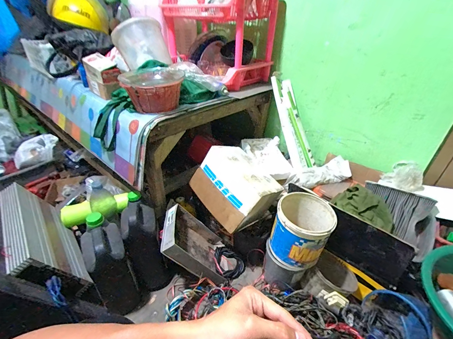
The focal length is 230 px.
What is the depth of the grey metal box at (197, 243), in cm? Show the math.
Endpoints: (162, 229), (226, 280)
Real size ≈ 32.3 cm
Size in the image = √((226 - 162)² + (280 - 229)²) = 82 px
Distance from the camera = focal length × real size / size in the image = 230 × 32.3 / 82 = 90.6 cm
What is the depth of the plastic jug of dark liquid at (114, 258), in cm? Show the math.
Endpoints: (88, 214), (132, 311)
Real size ≈ 36.7 cm
Size in the image = √((132 - 88)² + (311 - 214)²) = 107 px
Distance from the camera = focal length × real size / size in the image = 230 × 36.7 / 107 = 78.9 cm
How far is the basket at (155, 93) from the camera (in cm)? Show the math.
Endpoints: (118, 80), (184, 75)
Real size ≈ 23.0 cm
Size in the image = √((184 - 118)² + (80 - 75)²) = 66 px
Distance from the camera = focal length × real size / size in the image = 230 × 23.0 / 66 = 80.2 cm
